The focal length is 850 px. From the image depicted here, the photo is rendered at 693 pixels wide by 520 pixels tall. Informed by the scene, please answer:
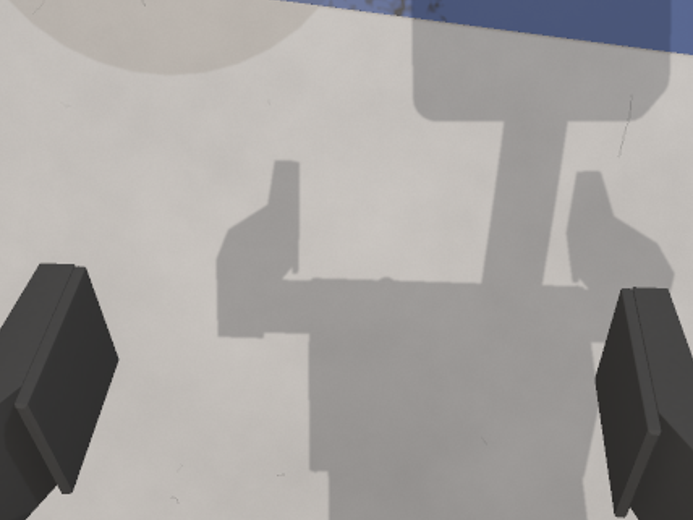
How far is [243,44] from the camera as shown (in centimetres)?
32.9

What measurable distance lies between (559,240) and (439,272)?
5.0cm

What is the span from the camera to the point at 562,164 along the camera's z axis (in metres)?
0.33

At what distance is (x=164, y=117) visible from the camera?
1.097ft

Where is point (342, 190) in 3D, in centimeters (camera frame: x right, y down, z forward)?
(-0.1, -2.8, 33.6)

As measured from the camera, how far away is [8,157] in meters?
0.34

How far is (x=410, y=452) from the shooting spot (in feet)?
1.16

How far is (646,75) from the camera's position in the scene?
1.065 feet

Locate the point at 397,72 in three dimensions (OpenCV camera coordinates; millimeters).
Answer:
(20, -73, 328)

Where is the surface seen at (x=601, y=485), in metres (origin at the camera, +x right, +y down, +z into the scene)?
(0.109, 0.096, 0.353)

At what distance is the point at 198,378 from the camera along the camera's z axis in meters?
0.35

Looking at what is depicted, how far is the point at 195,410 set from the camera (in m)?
0.35

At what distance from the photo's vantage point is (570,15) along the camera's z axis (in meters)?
0.32
